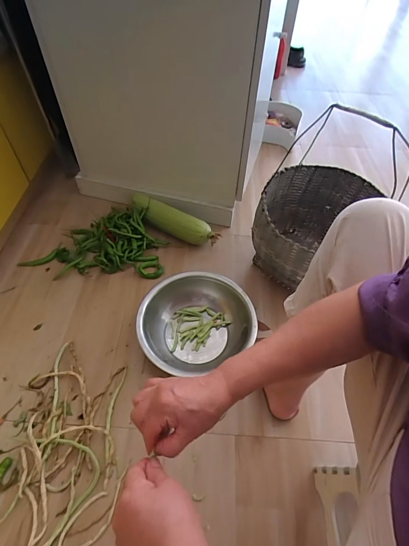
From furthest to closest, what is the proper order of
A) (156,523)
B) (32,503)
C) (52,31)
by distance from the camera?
(52,31) > (32,503) > (156,523)

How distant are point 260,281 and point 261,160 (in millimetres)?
589

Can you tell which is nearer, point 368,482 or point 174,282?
point 368,482

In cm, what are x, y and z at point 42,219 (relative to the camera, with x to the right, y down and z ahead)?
(-53.1, -17.4, 101.7)

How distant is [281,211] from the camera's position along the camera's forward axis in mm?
967

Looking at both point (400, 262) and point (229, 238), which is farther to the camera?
point (229, 238)

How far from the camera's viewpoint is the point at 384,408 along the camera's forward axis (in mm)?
387

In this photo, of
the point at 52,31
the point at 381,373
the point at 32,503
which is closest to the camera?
the point at 381,373

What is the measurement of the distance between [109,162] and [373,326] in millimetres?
913

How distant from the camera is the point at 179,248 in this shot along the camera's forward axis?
96.3 centimetres

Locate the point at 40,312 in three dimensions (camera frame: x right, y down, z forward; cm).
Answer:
(-43.2, 10.3, 81.7)

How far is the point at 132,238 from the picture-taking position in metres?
0.921

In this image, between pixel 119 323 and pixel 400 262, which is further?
pixel 119 323

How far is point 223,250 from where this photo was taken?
3.163ft

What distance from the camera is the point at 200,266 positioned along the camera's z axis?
3.068 ft

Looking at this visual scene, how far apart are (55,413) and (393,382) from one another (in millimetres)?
627

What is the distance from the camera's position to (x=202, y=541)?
26.3 centimetres

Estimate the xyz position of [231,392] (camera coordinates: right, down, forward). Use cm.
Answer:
(3.1, 13.7, 35.5)

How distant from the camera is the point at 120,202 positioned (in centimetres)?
107.8

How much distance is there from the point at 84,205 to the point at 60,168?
0.522 feet

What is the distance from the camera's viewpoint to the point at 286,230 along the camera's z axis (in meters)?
1.011

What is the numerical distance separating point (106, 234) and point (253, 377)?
0.699 metres

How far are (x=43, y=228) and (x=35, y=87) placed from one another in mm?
414
